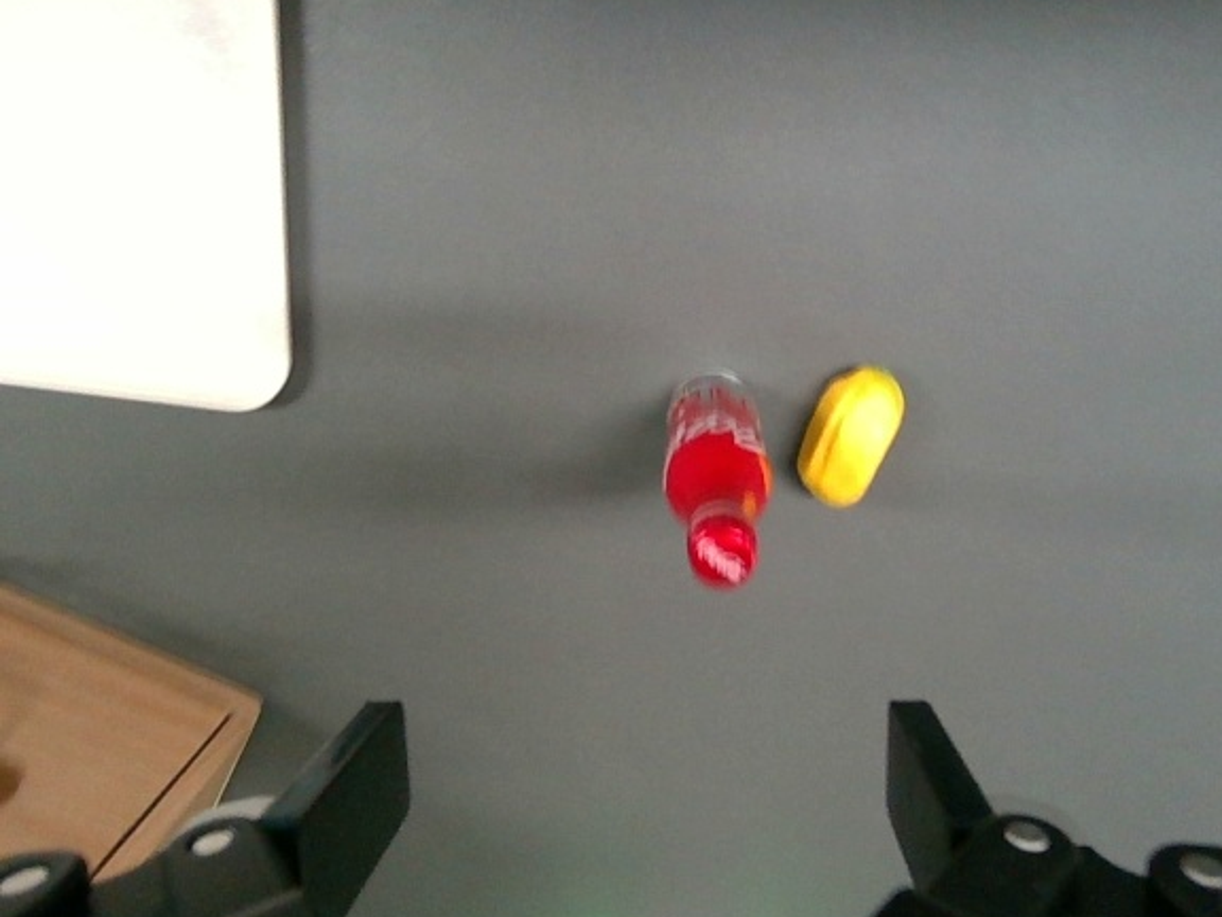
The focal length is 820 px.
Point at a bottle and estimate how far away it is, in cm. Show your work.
Pixel: (718, 476)
Edge pixels: (665, 480), (771, 480)
Apparent size = 771 - 665 = 106 px
Real size ~ 4.8 cm
Distance = focal length * real size / apparent size = 820 * 4.8 / 106 = 37.1 cm
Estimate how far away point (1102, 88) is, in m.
0.427
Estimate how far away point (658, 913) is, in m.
0.626
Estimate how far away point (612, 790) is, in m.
0.585
